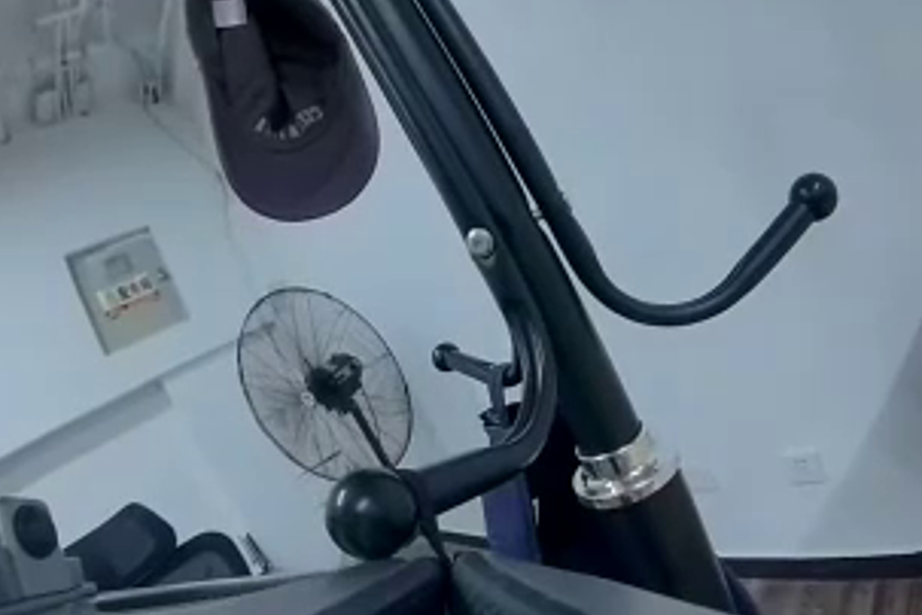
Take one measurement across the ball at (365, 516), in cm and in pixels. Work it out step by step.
Real size ≈ 2.4 cm
Edges: (327, 516), (418, 516)
Size in the image = 418 - 327 = 91 px
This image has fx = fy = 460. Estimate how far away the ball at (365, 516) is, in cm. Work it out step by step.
Distance = focal length × real size / size in the image = 460 × 2.4 / 91 = 12.1 cm
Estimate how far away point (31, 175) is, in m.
1.931
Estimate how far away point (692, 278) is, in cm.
95.6
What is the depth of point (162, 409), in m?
2.170
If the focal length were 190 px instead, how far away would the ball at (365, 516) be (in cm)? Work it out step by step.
Distance = focal length × real size / size in the image = 190 × 2.4 / 91 = 5.0 cm
